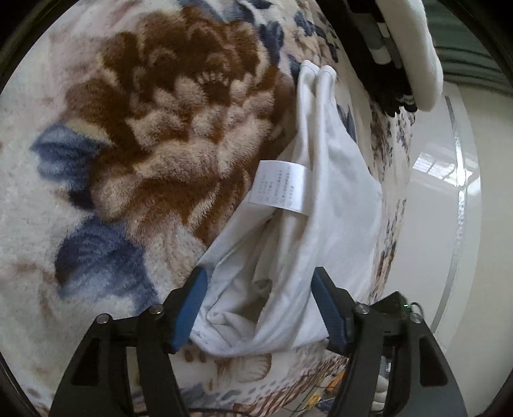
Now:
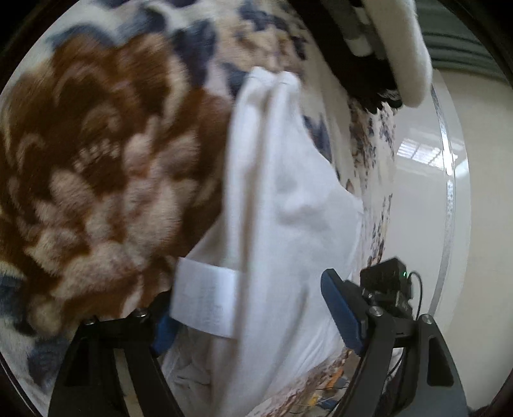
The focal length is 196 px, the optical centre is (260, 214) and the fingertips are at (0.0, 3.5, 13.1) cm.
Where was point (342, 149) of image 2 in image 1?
[365, 139]
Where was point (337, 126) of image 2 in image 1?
[361, 119]
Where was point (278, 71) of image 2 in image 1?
[321, 66]
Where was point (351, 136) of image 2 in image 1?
[372, 132]
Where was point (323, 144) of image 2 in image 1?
[350, 130]
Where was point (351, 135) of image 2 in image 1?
[371, 132]
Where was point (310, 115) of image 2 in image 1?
[341, 105]
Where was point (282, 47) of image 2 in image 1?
[322, 50]
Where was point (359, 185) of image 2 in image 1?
[377, 176]
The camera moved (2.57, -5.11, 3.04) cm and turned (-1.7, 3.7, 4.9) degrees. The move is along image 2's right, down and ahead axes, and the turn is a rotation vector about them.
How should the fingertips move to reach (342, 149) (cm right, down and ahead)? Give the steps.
Match in image 1: (365, 139)
Lens distortion: too large to triangulate
Depth by eye ≈ 24.2 cm
Right of the camera ≈ 11.4 cm
Down from the camera ≈ -9.0 cm
Offset = (right, down, depth) − fingertips = (11.4, -9.0, 24.2) − (0.0, 3.5, 13.1) = (11.4, -12.5, 11.1) cm
Between the fingers? no
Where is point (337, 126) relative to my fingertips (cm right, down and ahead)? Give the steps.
Match in image 1: (361, 119)
Lens distortion: too large to triangulate
Depth by eye ≈ 22.5 cm
Right of the camera ≈ 10.2 cm
Down from the camera ≈ -11.6 cm
Offset = (right, down, depth) − fingertips = (10.2, -11.6, 22.5) − (0.0, 3.5, 13.1) = (10.2, -15.1, 9.4) cm
Between the fingers? no
